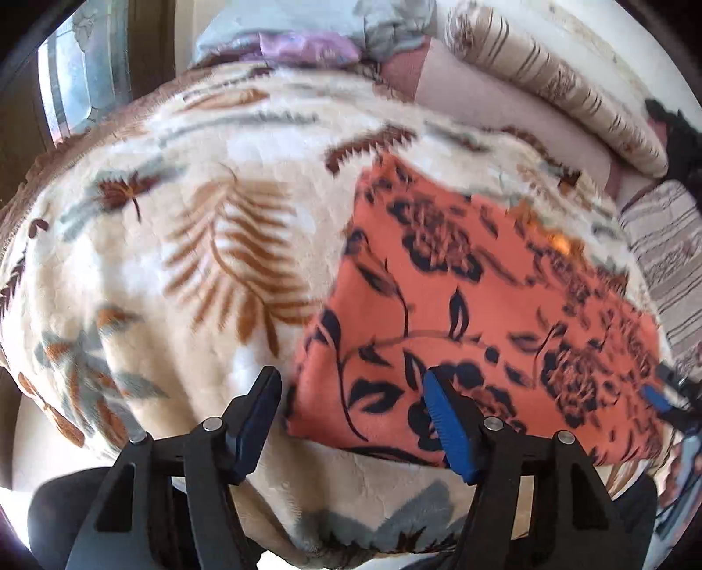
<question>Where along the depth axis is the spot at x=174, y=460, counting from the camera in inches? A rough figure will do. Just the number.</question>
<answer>2</answer>
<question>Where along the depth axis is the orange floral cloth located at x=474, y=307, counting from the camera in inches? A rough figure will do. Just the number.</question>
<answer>6</answer>
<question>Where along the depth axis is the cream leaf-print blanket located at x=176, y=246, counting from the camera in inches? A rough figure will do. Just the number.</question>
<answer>6</answer>
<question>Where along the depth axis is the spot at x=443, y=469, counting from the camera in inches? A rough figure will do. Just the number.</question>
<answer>5</answer>
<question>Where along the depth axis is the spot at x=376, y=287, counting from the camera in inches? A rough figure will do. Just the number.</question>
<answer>6</answer>
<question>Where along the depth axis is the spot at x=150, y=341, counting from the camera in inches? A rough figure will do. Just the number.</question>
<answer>5</answer>
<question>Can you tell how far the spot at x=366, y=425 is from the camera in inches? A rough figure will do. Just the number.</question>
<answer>4</answer>
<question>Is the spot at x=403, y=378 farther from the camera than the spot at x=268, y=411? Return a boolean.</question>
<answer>True</answer>
